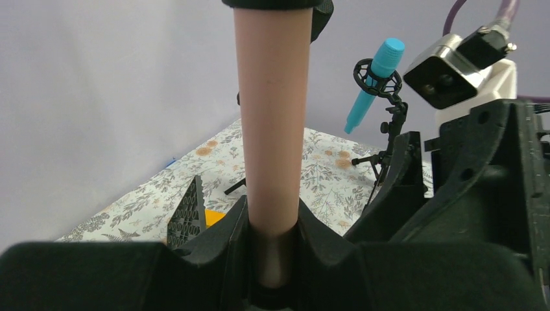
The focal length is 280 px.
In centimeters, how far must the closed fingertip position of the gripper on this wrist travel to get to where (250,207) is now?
5.0

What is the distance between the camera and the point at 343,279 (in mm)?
34

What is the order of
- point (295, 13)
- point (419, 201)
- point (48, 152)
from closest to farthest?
point (295, 13), point (419, 201), point (48, 152)

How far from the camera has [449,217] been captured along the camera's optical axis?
0.133 meters

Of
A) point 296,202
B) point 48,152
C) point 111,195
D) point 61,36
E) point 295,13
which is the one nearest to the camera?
point 295,13

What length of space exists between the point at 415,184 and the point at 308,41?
159 mm

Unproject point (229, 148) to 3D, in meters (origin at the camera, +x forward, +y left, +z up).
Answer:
(0.735, 0.122, 0.026)

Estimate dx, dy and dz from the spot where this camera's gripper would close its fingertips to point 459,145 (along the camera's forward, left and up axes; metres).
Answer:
(0.021, -0.115, 0.027)

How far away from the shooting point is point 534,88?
0.572 metres

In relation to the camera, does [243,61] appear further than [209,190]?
No

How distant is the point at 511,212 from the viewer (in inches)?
5.15

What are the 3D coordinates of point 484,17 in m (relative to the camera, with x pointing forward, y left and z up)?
(0.552, -0.418, 0.284)

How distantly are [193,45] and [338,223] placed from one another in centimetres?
50.4

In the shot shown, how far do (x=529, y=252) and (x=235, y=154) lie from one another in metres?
0.634

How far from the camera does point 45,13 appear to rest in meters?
0.391

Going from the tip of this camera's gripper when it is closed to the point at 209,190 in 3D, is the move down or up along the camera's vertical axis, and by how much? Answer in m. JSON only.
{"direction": "down", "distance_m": 0.051}

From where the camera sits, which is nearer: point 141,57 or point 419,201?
point 419,201

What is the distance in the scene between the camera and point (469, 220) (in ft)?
0.438

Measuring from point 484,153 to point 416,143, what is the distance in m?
0.068

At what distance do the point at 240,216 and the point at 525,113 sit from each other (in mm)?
144

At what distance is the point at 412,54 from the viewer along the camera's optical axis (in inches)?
25.54

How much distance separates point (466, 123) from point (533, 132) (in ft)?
0.121

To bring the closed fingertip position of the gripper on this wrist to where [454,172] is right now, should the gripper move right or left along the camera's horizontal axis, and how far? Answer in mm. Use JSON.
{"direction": "right", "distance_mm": 96}

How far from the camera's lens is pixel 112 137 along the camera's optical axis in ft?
1.763

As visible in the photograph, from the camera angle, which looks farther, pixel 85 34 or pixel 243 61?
pixel 85 34

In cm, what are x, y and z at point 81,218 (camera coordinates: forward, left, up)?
(53.3, 37.7, -11.5)

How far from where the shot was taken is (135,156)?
0.595 m
